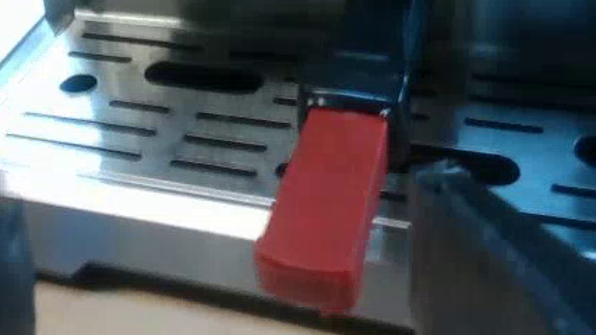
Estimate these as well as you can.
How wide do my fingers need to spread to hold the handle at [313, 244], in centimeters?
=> Approximately 2.1 centimeters
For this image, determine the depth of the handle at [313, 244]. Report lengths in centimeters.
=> Approximately 17.8 centimeters
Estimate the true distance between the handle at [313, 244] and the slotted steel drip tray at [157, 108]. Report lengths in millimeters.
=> Approximately 204 millimeters
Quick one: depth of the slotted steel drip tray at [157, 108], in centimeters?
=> Approximately 37.7 centimeters
